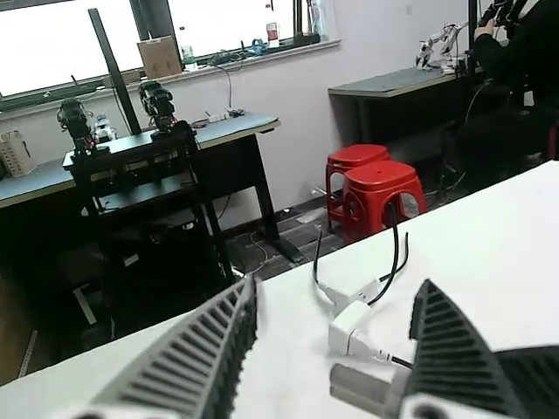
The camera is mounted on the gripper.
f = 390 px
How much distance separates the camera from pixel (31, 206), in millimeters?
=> about 1619 mm
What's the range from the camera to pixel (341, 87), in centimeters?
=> about 224.2 cm
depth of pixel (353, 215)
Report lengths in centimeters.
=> about 181.1 cm
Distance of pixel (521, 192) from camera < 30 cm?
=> no
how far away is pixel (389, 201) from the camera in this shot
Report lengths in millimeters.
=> about 1758 mm
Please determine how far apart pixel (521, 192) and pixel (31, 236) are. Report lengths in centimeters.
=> about 176.6 cm
